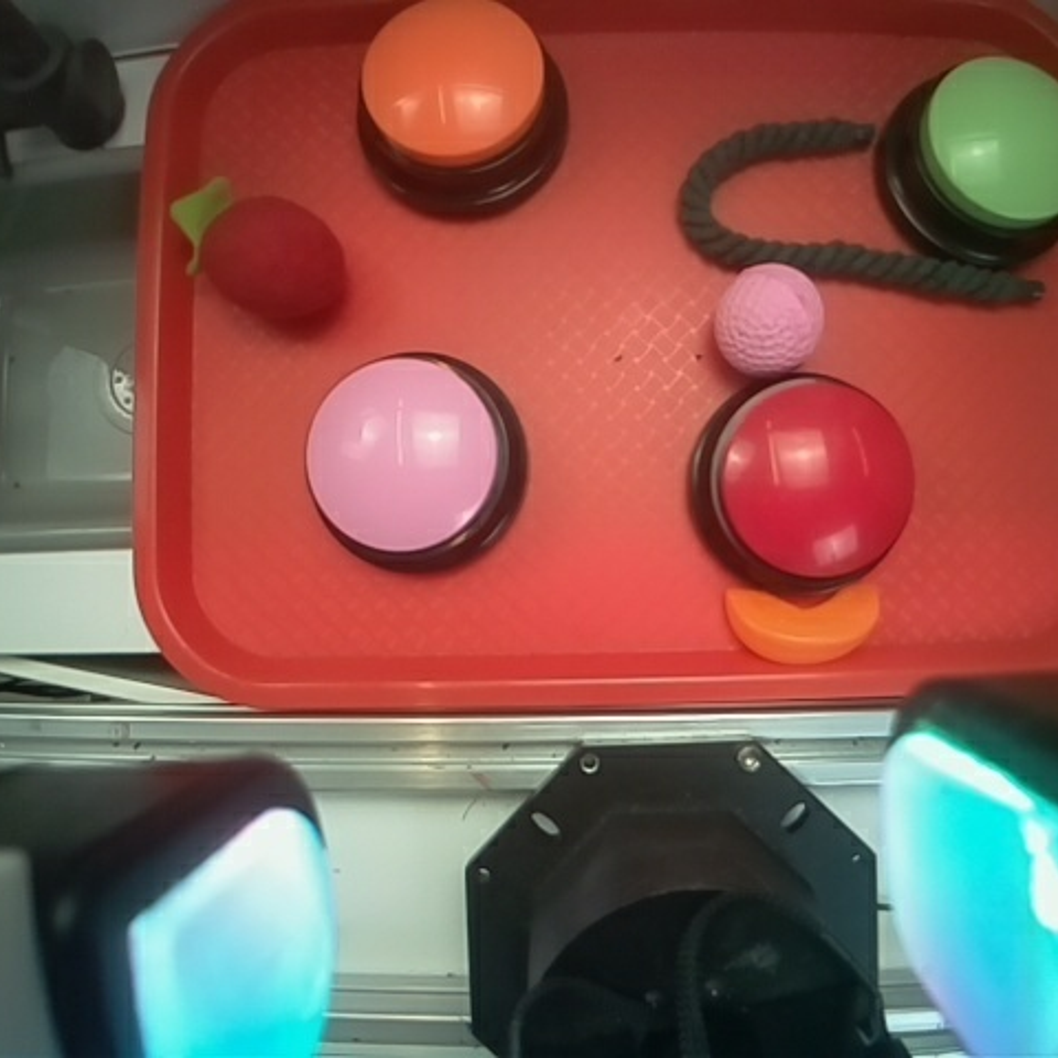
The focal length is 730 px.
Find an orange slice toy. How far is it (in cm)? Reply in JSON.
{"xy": [805, 624], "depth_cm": 27.8}
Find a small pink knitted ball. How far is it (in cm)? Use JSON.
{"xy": [770, 320], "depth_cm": 25.7}
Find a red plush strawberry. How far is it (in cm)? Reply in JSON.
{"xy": [272, 258], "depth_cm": 26.3}
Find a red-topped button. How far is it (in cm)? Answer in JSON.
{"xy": [814, 477], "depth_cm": 25.7}
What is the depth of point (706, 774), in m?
0.269
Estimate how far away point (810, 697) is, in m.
0.283
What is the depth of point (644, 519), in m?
0.291
